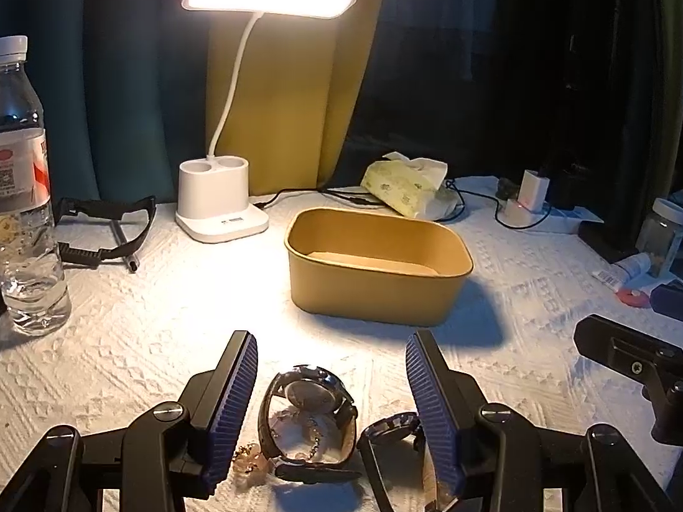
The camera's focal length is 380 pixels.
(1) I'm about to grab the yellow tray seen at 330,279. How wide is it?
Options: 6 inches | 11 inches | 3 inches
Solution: 6 inches
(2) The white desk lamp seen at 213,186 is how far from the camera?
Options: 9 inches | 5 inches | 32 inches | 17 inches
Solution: 17 inches
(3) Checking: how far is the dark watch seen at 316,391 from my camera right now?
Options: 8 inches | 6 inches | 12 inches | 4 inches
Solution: 8 inches
